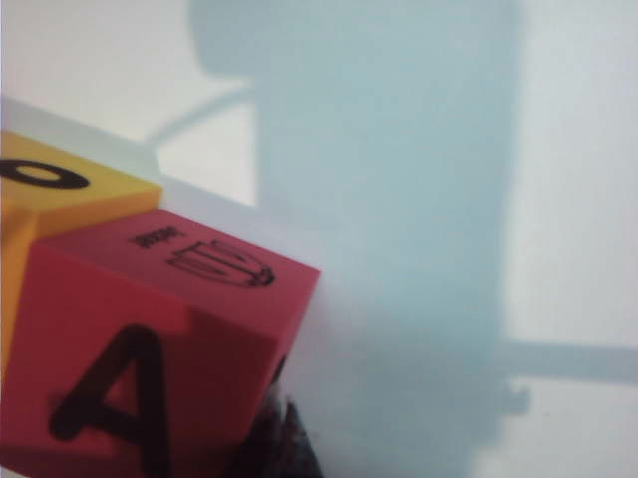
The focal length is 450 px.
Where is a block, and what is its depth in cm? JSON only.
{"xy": [158, 323], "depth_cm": 8.0}
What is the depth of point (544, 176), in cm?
11.7
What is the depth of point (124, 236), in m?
0.099
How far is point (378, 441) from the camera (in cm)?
13.8
